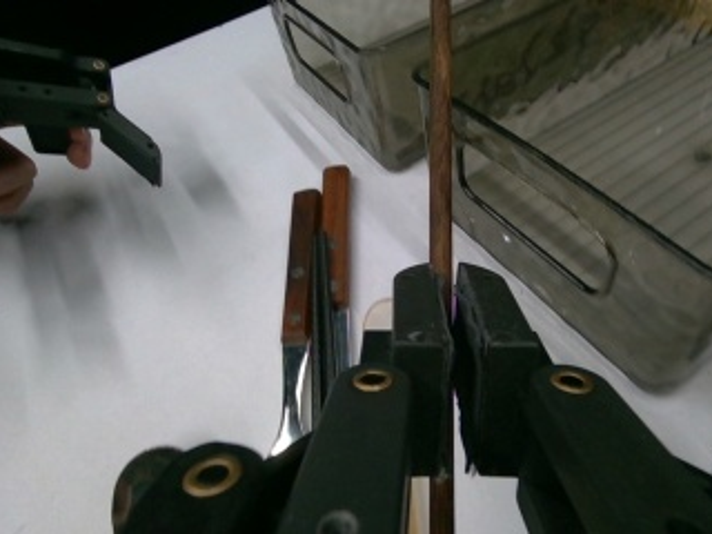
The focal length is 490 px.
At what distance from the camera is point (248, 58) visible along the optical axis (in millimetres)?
419

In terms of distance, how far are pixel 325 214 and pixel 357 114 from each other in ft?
0.217

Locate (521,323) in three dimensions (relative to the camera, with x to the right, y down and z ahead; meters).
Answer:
(0.026, 0.009, 0.075)

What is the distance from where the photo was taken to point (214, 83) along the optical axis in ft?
1.325

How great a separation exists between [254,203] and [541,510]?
25.9cm

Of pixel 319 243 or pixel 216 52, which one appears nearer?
pixel 319 243

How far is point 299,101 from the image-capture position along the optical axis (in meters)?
0.360

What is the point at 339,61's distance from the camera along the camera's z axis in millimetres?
260

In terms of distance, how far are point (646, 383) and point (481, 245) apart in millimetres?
97

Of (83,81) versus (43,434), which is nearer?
(43,434)

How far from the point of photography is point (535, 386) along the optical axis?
0.216 feet

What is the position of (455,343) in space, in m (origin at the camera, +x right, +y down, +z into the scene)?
(0.019, 0.014, 0.089)

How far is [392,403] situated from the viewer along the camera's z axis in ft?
0.207

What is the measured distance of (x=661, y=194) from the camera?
9.20 inches

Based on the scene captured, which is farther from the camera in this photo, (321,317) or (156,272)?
(156,272)

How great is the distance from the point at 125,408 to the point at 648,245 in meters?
0.222

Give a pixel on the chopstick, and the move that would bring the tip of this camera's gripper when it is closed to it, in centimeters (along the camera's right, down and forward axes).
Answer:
[439, 134], offset (0.3, -3.9, 0.6)

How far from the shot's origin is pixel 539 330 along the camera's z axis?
20.3cm
